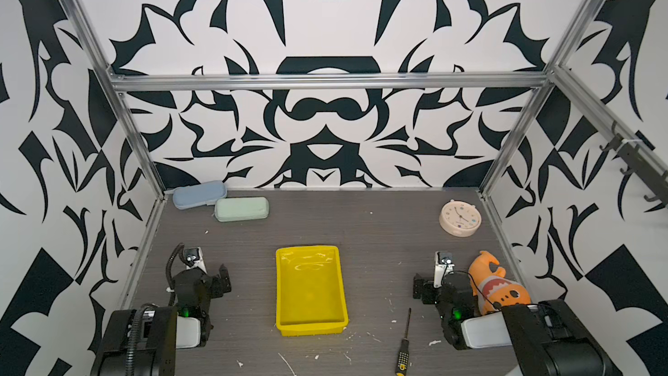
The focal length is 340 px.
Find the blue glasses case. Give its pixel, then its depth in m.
(183, 197), 1.181 m
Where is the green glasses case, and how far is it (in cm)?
(246, 207), 114.5 cm
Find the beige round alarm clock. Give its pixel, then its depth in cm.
(459, 218), 112.2 cm
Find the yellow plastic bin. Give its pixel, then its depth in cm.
(311, 300), 97.2 cm
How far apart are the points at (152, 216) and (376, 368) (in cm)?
91.4
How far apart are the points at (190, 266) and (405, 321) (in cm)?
57.5
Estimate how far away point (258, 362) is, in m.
0.858
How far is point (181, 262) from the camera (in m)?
0.798
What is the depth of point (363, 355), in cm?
87.3
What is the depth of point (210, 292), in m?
0.852
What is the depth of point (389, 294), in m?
0.975
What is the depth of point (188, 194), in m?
1.191
